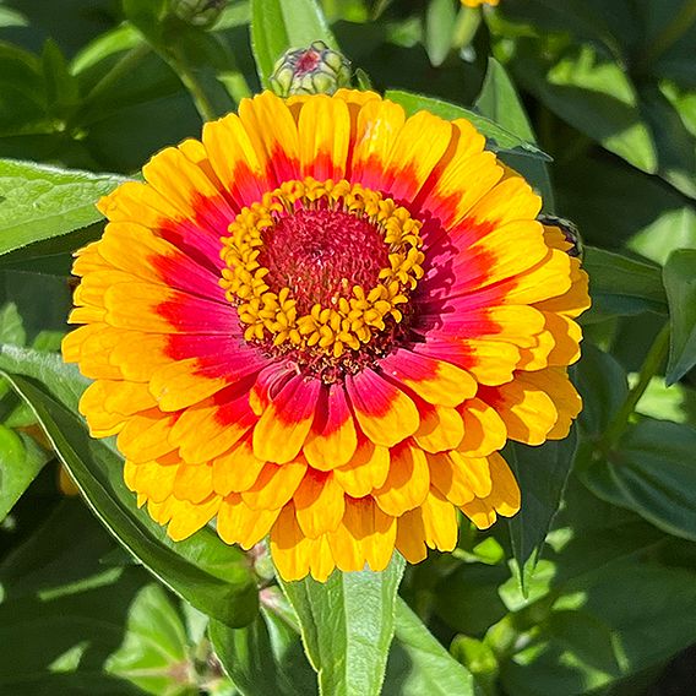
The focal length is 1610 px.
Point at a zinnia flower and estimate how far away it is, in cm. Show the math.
Pixel: (327, 332)
Opposite edges: (66, 340), (574, 321)
Size in pixels = sqrt((574 - 66)^2 + (340 - 321)^2) = 508 px
True size ≈ 6.2 cm
Distance from the camera = focal length * true size / size in pixels = 1610 * 6.2 / 508 = 19.6 cm
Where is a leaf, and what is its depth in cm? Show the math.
Pixel: (538, 498)
Opposite edges: (522, 591), (550, 441)
Size in pixels = sqrt((550 - 522)^2 + (591 - 441)^2) = 153 px
True size ≈ 2.1 cm
Distance from the camera = focal length * true size / size in pixels = 1610 * 2.1 / 153 = 22.1 cm
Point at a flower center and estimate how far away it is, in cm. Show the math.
Pixel: (321, 271)
Opposite edges: (221, 281), (419, 266)
Size in pixels = sqrt((419 - 221)^2 + (281 - 266)^2) = 199 px
True size ≈ 2.5 cm
Distance from the camera = focal length * true size / size in pixels = 1610 * 2.5 / 199 = 20.2 cm
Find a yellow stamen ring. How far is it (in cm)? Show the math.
Pixel: (343, 310)
Opposite edges: (223, 286), (422, 254)
Size in pixels = sqrt((422 - 223)^2 + (286 - 254)^2) = 202 px
True size ≈ 2.5 cm
Distance from the camera = focal length * true size / size in pixels = 1610 * 2.5 / 202 = 19.9 cm
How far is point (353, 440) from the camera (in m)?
0.19
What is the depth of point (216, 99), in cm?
26.6
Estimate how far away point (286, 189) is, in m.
0.20
